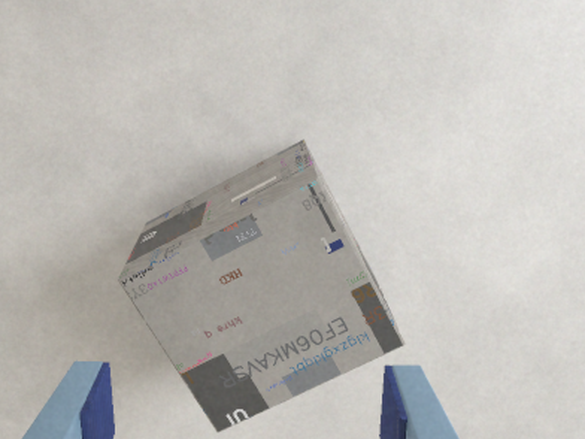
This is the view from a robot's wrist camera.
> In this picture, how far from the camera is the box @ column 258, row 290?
23.0 centimetres
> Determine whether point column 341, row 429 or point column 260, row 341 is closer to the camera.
Point column 260, row 341
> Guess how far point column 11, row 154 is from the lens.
27.8 centimetres
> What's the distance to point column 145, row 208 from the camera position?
28.8 centimetres
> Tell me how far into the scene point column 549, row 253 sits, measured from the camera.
30.3 centimetres
